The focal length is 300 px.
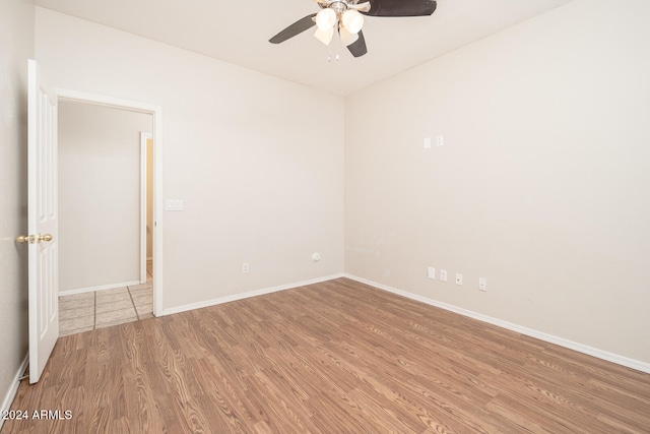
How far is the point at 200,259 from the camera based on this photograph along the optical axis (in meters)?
3.21

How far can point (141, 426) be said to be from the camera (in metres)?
1.52

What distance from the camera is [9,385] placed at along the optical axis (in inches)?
66.4

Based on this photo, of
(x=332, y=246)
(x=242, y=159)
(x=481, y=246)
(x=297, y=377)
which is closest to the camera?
(x=297, y=377)

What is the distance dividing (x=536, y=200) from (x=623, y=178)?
21.0 inches

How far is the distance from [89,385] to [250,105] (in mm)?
2959

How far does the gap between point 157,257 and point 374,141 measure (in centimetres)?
290

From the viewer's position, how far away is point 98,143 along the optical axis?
12.2 ft

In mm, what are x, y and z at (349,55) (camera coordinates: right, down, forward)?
(265, -1717, 3156)

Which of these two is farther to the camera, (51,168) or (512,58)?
(512,58)

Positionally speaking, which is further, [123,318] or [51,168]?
[123,318]

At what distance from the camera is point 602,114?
218cm

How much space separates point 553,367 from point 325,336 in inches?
65.5

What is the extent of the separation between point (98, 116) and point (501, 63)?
4559mm

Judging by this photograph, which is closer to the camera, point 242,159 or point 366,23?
point 366,23

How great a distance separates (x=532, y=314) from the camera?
2.55m

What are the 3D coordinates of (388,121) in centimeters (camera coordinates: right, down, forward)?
(80, -121, 376)

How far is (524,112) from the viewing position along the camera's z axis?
2555 millimetres

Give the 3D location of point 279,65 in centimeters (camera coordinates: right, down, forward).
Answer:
(-52, -174, 340)

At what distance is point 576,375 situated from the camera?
78.3 inches

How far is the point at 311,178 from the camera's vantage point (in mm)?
4105

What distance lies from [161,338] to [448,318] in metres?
2.63

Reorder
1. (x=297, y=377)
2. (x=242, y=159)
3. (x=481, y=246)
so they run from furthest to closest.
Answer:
(x=242, y=159) → (x=481, y=246) → (x=297, y=377)
